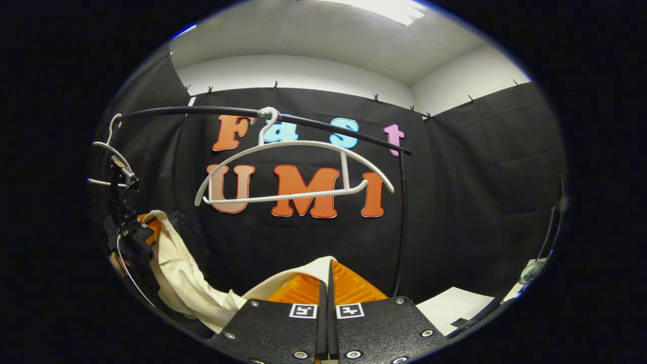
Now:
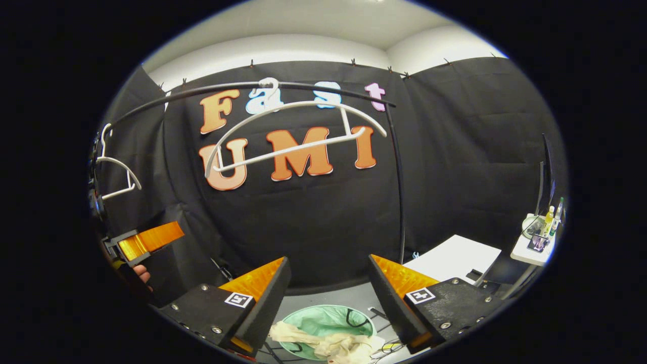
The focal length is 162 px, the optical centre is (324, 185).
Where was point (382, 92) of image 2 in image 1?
[401, 135]
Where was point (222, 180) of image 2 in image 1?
[222, 202]
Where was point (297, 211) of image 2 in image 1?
[290, 249]
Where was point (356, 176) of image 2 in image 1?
[360, 224]
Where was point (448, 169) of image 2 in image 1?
[458, 220]
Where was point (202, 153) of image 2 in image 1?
[209, 170]
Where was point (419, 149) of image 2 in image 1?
[431, 197]
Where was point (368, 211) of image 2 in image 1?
[365, 259]
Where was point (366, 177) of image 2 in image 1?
[370, 226]
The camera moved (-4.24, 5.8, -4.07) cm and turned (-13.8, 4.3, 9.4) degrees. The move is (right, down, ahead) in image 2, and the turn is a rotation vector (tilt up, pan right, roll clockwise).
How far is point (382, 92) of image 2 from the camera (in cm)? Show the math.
Match in image 1: (401, 135)
Lens distortion: too large to triangulate
Estimated depth ~ 110.7 cm
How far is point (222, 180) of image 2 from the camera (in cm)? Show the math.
Match in image 1: (222, 202)
Lens distortion: too large to triangulate
Estimated depth ~ 83.2 cm
